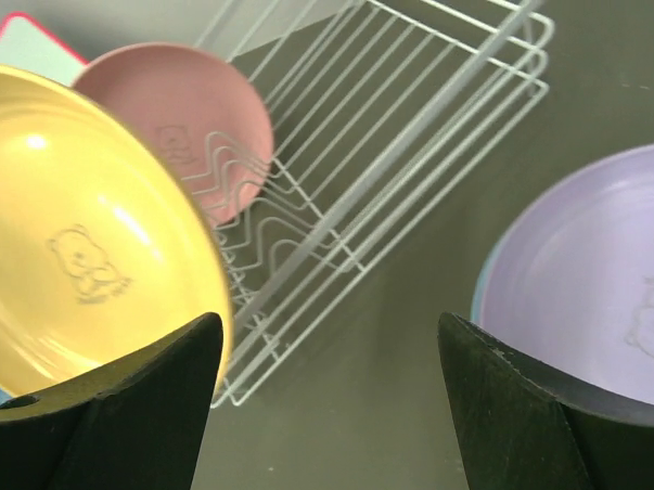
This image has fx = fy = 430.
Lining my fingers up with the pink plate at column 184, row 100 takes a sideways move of 14.6 cm to the left.
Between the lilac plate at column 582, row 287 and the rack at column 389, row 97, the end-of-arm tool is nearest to the lilac plate.
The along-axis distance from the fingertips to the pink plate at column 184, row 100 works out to 30.3 cm.
